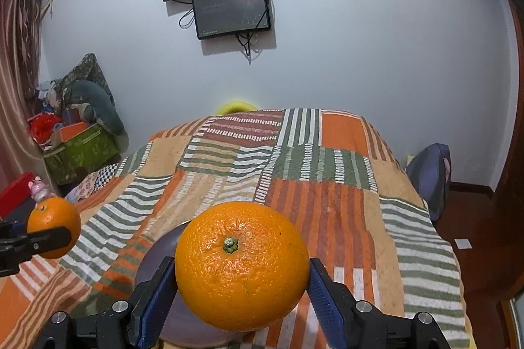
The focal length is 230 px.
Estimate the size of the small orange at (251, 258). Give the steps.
Actual size ≈ 6.2 cm
Endpoints: (182, 297), (299, 233)
Size in the image = √((299 - 182)² + (297 - 233)²) = 133 px
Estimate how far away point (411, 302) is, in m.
0.184
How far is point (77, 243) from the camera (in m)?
0.332
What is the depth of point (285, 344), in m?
0.183
